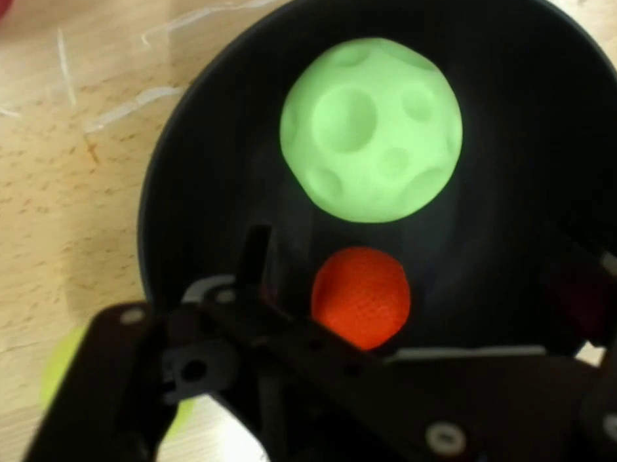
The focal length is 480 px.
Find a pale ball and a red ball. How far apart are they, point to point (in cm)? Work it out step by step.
Pale ball: pixel (372, 131), depth ~ 14.7 cm
Red ball: pixel (360, 299), depth ~ 19.1 cm
Gap in the image plane ~ 5.8 cm
Depth gap = 19.1 - 14.7 = 4.4 cm
Distance = sqrt(gap in the image plane**2 + depth gap**2) = sqrt(5.8**2 + 4.4**2) = 7.3 cm
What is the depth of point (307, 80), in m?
0.16
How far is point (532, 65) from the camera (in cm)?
16.7
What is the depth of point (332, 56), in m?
0.15
